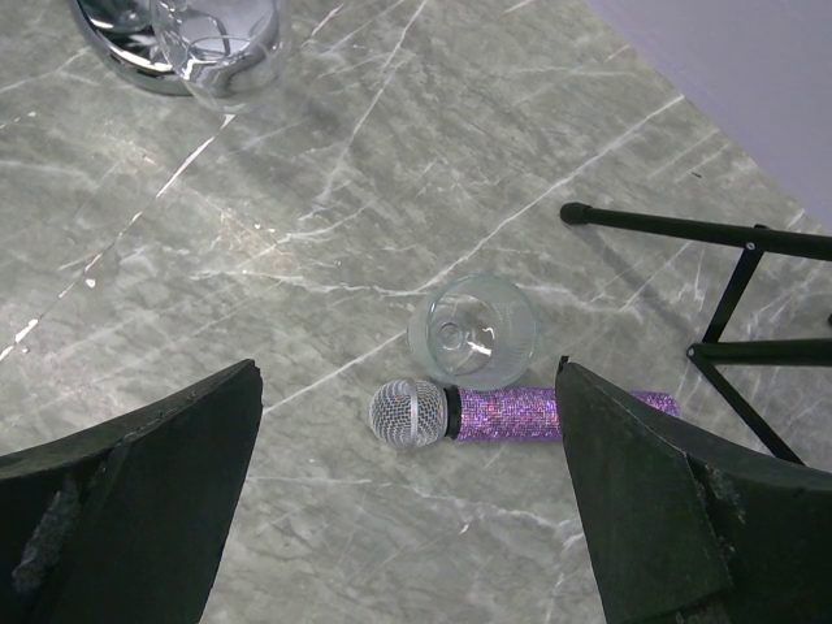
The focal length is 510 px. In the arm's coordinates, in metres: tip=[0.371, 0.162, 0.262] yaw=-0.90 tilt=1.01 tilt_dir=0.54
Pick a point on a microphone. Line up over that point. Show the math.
Microphone: pixel (414, 412)
Going straight down, the gripper lands at: (360, 373)
Error right in the image ≈ 0.034 m
Error up in the image ≈ -0.027 m
Image right, in the arm's axes = (cos(yaw), sin(yaw)) = (cos(-0.90), sin(-0.90)) = (0.622, -0.783)
Image up, in the arm's axes = (-sin(yaw), cos(yaw)) = (0.783, 0.622)
Move = error right × image right + error up × image up = 0.034 × (0.622, -0.783) + (-0.027) × (0.783, 0.622) = (0.000, -0.043) m
Target = tip + move = (0.371, 0.162) + (0.000, -0.043) = (0.371, 0.119) m
Distance to move = √(0.000² + (-0.043)²) = 0.043 m
Lined up to begin with (within 0.02 m)? 0.043 ≥ 0.02, so no
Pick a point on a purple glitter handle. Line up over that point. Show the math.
Purple glitter handle: pixel (510, 412)
Going straight down, the gripper lands at: (360, 373)
Error right in the image ≈ 0.105 m
Error up in the image ≈ -0.028 m
Image right, in the arm's axes = (cos(yaw), sin(yaw)) = (cos(-0.90), sin(-0.90)) = (0.622, -0.783)
Image up, in the arm's axes = (-sin(yaw), cos(yaw)) = (0.783, 0.622)
Move = error right × image right + error up × image up = 0.105 × (0.622, -0.783) + (-0.028) × (0.783, 0.622) = (0.043, -0.100) m
Target = tip + move = (0.371, 0.162) + (0.043, -0.100) = (0.414, 0.062) m
Distance to move = √(0.043² + (-0.100)²) = 0.109 m
Lined up to begin with (within 0.02 m)? 0.109 ≥ 0.02, so no
